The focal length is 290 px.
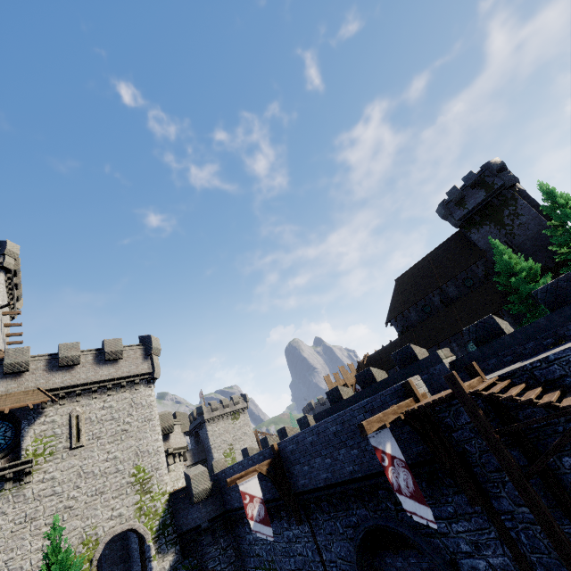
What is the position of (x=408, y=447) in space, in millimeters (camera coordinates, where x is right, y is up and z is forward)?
(4619, -6097, 10750)

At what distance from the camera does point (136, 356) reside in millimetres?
25312

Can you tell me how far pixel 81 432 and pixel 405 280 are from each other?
40.8 metres

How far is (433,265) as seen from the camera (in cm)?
3891

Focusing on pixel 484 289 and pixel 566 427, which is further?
pixel 484 289

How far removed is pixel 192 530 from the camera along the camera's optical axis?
2025 centimetres

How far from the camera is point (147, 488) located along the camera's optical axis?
68.0 ft

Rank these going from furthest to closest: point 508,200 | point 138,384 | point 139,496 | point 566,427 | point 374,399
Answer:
point 508,200, point 138,384, point 139,496, point 374,399, point 566,427

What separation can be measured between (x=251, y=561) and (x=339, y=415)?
592 inches

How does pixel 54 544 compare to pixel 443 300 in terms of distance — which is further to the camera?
pixel 443 300

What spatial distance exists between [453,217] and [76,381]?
4197 cm

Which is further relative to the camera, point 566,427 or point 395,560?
point 395,560

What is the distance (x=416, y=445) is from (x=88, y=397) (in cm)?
2327

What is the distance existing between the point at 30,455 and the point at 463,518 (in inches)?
960

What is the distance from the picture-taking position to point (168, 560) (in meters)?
19.1

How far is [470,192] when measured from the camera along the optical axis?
33.7m

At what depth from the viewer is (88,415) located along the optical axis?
21.4m

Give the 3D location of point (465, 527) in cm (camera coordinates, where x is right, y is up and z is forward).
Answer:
(611, -823, 970)

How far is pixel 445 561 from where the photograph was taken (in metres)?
10.1

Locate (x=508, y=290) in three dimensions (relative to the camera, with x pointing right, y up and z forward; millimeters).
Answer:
(20696, -454, 26438)

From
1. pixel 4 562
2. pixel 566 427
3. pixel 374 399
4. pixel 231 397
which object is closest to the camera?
pixel 566 427

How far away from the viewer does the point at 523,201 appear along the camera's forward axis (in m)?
30.5

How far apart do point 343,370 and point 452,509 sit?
1047 inches
